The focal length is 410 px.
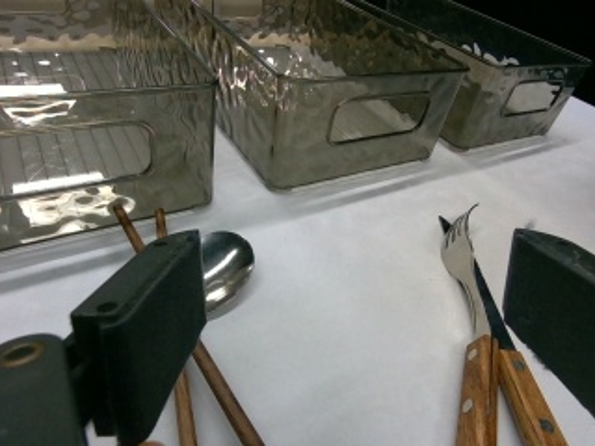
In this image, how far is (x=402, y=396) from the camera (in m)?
0.168

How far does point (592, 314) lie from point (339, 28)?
0.410 metres

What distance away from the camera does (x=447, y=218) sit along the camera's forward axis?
271 millimetres

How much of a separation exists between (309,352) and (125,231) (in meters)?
0.110

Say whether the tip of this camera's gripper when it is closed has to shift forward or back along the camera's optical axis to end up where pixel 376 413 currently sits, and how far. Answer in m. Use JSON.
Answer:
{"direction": "forward", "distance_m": 0.048}

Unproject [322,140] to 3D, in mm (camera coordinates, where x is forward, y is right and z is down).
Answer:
(251, 16, -51)

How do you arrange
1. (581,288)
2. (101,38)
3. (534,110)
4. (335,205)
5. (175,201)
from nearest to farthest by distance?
(581,288)
(175,201)
(335,205)
(534,110)
(101,38)

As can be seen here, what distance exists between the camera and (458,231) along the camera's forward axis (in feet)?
0.765

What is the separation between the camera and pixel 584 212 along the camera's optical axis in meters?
0.302

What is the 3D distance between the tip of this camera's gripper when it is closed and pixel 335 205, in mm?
152

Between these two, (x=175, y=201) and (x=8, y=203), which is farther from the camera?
(x=175, y=201)

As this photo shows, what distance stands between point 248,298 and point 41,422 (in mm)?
149

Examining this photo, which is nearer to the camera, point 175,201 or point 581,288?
point 581,288

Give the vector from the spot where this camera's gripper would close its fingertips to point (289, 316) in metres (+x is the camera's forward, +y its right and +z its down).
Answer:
(0.080, -0.021, 0.037)

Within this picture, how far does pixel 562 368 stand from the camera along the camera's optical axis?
0.074m

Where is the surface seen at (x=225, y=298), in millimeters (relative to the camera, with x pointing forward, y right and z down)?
(188, -33, 35)

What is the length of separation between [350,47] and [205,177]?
25.5 centimetres

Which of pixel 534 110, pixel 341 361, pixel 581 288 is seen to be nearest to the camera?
pixel 581 288

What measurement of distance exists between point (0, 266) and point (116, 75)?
8.92 inches

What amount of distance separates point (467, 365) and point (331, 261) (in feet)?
0.282

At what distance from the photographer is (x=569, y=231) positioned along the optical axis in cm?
28.0

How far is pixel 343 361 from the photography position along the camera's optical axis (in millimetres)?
177

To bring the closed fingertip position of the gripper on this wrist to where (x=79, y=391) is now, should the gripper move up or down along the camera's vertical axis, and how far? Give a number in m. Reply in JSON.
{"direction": "down", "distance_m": 0.017}

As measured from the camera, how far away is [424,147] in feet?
1.031

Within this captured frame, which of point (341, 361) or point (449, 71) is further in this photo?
point (449, 71)

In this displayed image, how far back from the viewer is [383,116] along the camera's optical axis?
344mm

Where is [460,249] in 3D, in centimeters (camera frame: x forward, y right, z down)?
(22.5, 9.3, 1.5)
